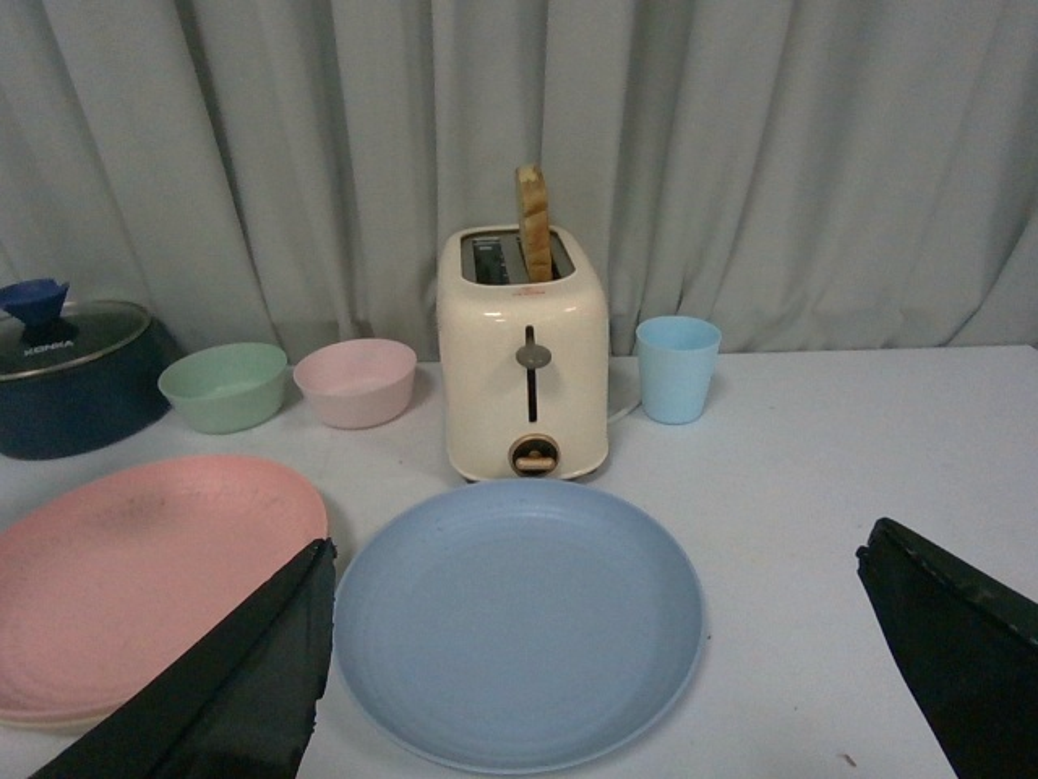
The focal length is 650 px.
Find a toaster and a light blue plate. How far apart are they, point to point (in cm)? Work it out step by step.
Toaster: pixel (524, 344), depth ≈ 45.8 cm
Light blue plate: pixel (521, 617), depth ≈ 41.4 cm
Difference in the image plane ≈ 17.9 cm
Depth difference = 45.8 − 41.4 = 4.4 cm
Total distance = √(difference in the image plane² + depth difference²) = √(17.9² + 4.4²) = 18.4 cm
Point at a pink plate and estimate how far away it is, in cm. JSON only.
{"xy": [120, 572], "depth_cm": 45.9}
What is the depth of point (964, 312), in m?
0.712
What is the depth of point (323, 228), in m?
0.623
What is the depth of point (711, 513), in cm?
50.6
